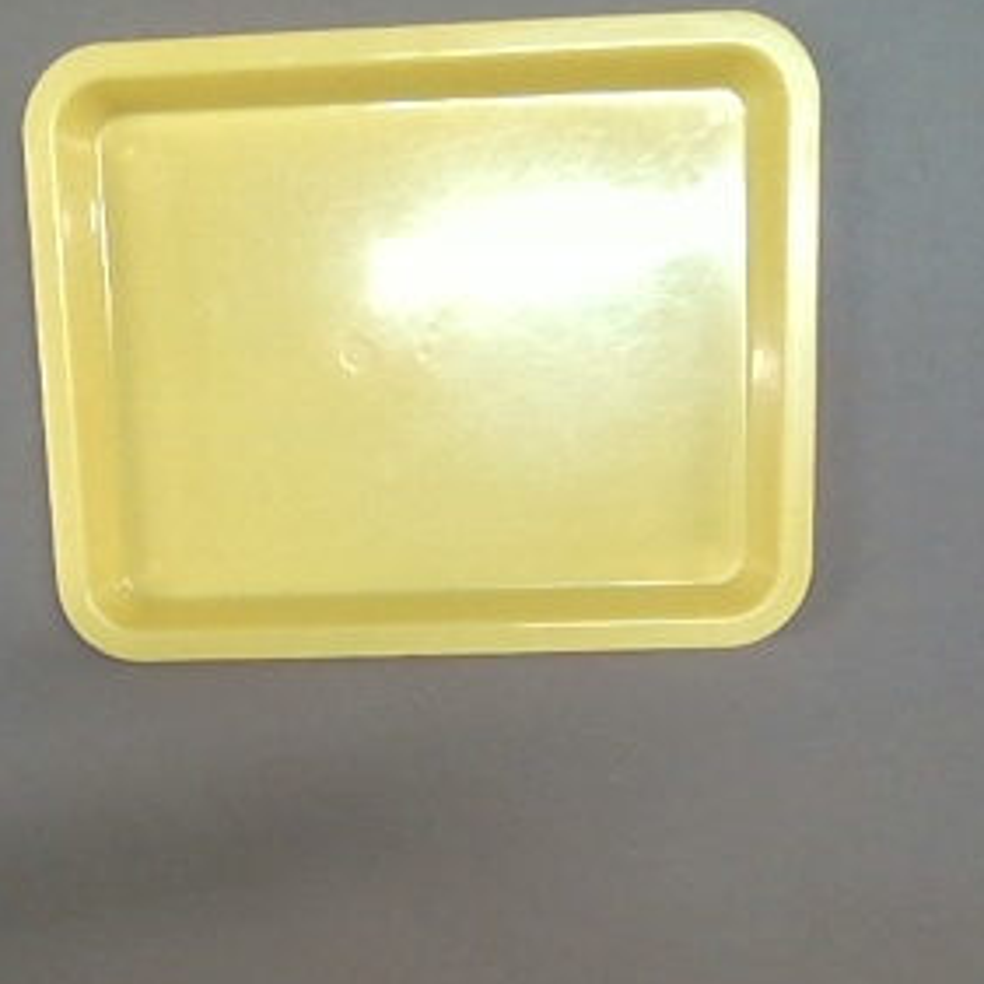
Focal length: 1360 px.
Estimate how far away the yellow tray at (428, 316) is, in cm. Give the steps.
Real span ~ 33.3 cm
Edges: (41, 347), (812, 327)
Span in pixels = sqrt((812 - 41)**2 + (347 - 327)**2) = 771 px
Depth = focal length * real span / span in pixels = 1360 * 33.3 / 771 = 58.7 cm
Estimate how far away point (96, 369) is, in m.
0.60
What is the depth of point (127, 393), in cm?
61.6
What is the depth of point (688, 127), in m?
0.58
